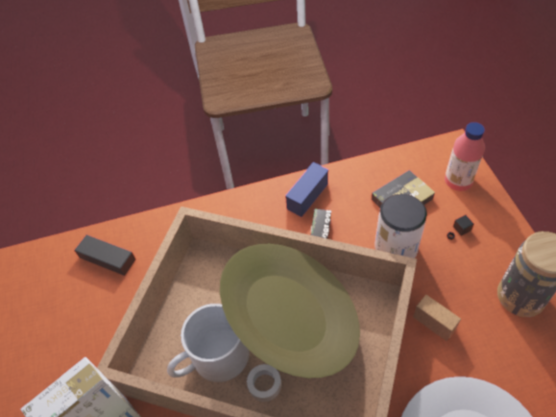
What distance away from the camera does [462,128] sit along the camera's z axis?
2262mm

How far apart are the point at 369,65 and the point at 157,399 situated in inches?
83.43

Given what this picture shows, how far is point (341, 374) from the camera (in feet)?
2.597

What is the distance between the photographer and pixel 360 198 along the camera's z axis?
0.988 meters

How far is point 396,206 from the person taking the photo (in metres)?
0.837

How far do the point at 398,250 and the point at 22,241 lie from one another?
1.684 m

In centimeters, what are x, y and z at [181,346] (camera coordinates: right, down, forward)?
(-15.0, 21.6, 83.7)

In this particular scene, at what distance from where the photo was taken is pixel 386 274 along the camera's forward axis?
0.854 metres

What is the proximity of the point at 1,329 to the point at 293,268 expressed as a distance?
0.487 m

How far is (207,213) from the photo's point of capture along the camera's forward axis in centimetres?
89.7

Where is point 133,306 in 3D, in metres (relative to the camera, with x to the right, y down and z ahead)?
(-0.215, 0.148, 0.803)

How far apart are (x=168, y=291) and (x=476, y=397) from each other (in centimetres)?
50.7

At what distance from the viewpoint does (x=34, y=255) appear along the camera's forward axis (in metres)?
0.963

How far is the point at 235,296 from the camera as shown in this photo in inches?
29.36

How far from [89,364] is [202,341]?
0.210 metres

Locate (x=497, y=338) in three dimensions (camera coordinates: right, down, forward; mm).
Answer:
(340, 201, 809)

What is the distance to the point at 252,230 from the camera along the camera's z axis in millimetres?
874
